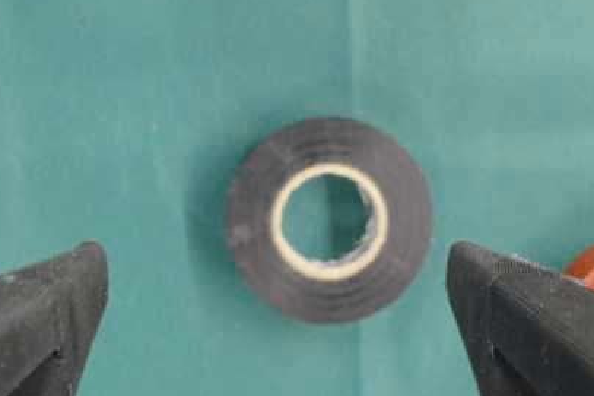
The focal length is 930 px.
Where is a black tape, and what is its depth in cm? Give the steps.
Pixel: (345, 142)
Endpoints: (228, 219), (431, 219)
Apparent span = 431 − 228 = 203 px
True span ≈ 6.5 cm
Depth = focal length × true span / apparent span = 930 × 6.5 / 203 = 29.8 cm
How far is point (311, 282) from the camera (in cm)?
30.0
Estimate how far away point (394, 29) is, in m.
0.310
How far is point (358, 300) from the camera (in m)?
0.301
